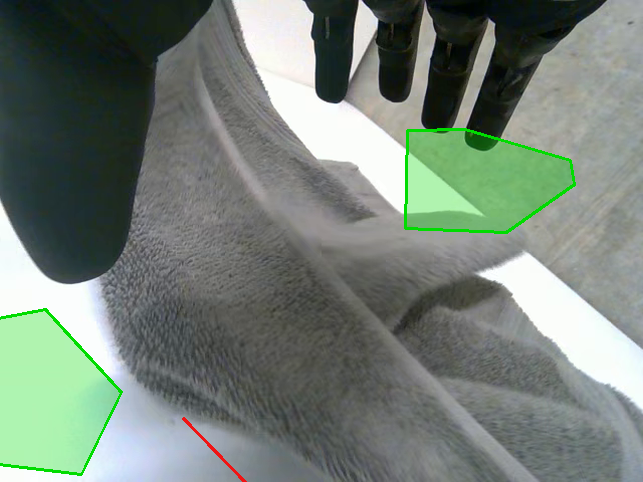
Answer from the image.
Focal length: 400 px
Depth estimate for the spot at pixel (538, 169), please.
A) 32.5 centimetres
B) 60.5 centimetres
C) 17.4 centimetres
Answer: B)
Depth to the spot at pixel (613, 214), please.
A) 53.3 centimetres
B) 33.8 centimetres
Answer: A)
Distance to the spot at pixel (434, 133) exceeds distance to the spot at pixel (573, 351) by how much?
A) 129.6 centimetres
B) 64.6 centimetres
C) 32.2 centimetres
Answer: C)
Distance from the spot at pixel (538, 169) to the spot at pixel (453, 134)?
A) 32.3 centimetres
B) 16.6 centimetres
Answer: B)
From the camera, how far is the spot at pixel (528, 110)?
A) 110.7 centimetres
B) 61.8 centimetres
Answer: B)
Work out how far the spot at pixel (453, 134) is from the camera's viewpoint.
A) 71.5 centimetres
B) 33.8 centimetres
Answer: A)
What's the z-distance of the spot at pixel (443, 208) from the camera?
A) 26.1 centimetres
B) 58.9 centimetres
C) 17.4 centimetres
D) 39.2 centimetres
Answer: B)
